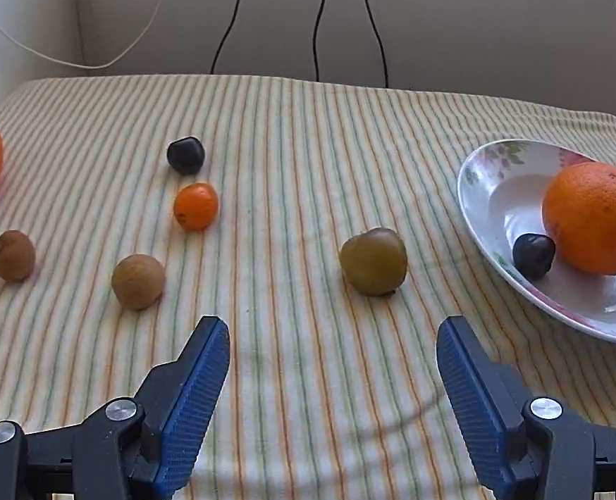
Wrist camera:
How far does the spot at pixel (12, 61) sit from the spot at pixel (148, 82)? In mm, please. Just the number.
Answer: 159
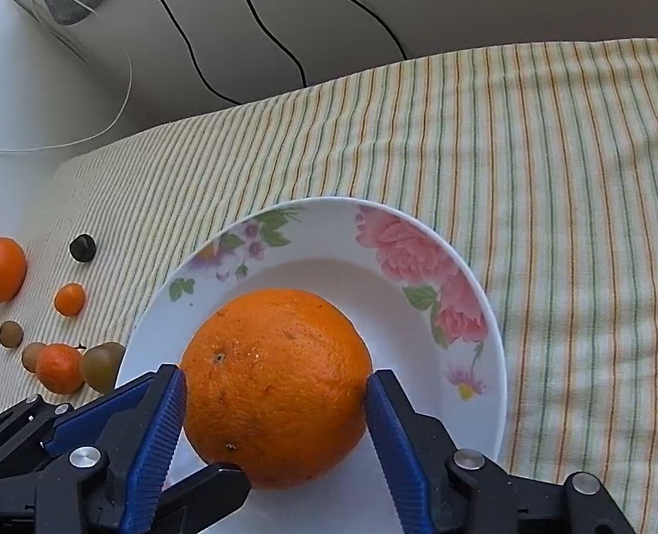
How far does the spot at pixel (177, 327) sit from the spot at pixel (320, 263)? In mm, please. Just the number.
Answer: 80
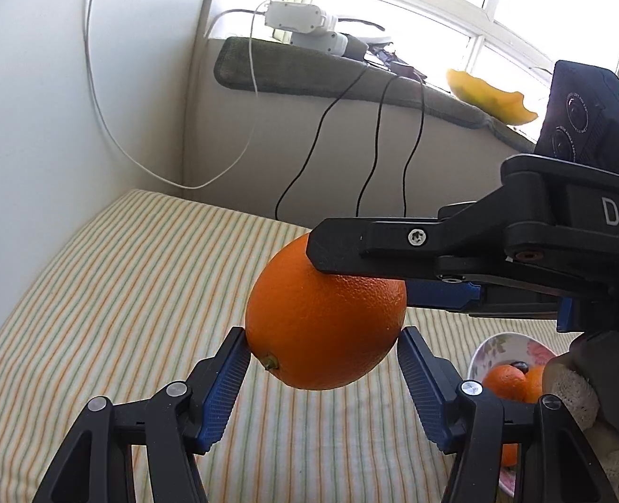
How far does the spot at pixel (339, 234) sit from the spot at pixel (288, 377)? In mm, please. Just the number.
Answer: 57
